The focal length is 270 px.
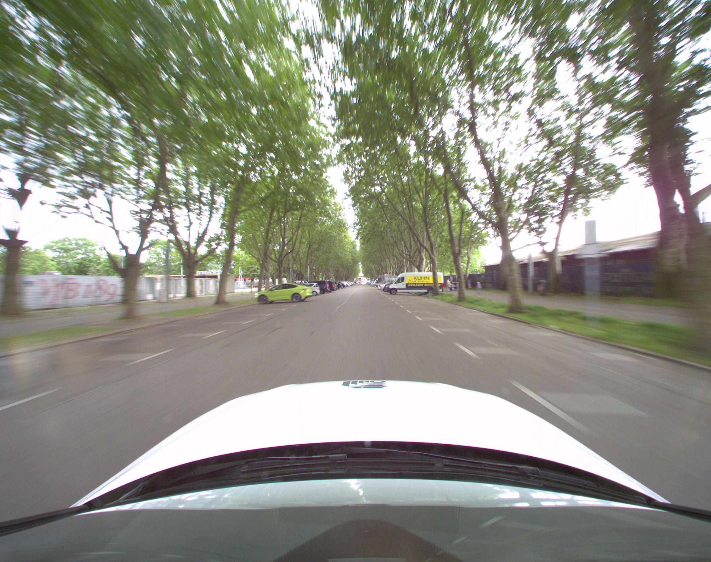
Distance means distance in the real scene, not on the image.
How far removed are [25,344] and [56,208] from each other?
16965 mm

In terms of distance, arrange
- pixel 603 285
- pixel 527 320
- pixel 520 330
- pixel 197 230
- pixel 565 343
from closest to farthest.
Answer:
pixel 565 343 → pixel 520 330 → pixel 527 320 → pixel 603 285 → pixel 197 230

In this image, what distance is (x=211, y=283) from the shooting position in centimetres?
4132

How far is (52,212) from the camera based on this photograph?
18.7 meters

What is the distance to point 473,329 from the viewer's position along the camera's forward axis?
851 centimetres

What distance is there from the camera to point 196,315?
1484cm

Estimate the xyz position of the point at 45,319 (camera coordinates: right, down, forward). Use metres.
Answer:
(-15.34, 1.94, 12.94)

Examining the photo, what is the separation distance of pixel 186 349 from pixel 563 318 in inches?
509

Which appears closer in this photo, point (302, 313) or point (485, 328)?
point (485, 328)

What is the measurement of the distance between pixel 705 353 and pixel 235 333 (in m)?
11.4

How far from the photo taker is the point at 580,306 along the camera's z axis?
12790 mm

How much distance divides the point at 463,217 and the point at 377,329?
43.9 feet

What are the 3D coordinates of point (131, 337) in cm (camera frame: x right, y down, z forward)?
(-743, 186, 862)

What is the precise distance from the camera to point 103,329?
34.1ft

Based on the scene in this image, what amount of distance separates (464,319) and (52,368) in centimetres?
1190

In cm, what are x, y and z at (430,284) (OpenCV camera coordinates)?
(816, 62, 3099)

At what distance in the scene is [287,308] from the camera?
1644cm

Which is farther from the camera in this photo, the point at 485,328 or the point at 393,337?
the point at 485,328

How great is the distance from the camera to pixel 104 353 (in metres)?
6.61

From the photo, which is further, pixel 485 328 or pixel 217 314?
pixel 217 314

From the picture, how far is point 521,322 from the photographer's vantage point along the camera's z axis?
10806 mm

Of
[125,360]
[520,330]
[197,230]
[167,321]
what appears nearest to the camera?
[125,360]

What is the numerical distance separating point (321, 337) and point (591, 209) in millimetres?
28971
